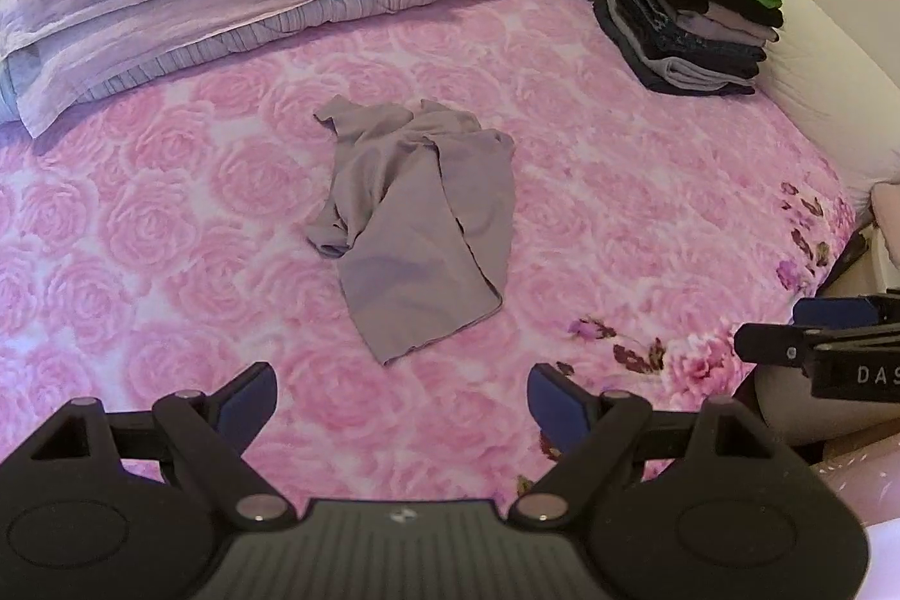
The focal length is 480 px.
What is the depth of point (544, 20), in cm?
85.7
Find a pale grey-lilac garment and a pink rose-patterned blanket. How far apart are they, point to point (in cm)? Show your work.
Pale grey-lilac garment: pixel (414, 222), depth ≈ 53.2 cm
Pink rose-patterned blanket: pixel (128, 257), depth ≈ 48.6 cm
Gap across the image ≈ 33.2 cm
Depth gap = 53.2 - 48.6 = 4.6 cm
Straight-line distance = √(gap across the image² + depth gap²) = √(33.2² + 4.6²) = 33.5 cm
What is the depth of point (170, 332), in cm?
44.6
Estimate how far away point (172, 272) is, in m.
0.484
